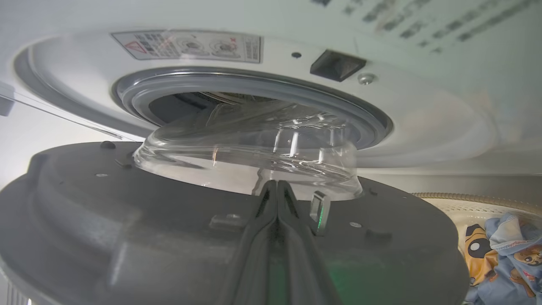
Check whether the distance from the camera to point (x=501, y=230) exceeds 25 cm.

yep

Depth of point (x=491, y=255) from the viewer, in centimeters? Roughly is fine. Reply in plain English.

Measured from the camera, point (x=491, y=255) is 33 cm away.

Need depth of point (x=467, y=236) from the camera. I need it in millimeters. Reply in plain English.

Point (x=467, y=236) sits 382 mm from the camera.

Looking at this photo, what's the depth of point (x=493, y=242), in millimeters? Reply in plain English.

The camera sees point (x=493, y=242) at a depth of 337 mm.

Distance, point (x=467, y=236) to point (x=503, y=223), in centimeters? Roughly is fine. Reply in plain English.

A straight line from point (x=467, y=236) to point (x=503, y=223) would be 7 cm long.

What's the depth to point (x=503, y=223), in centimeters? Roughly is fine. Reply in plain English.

Point (x=503, y=223) sits 33 cm from the camera.

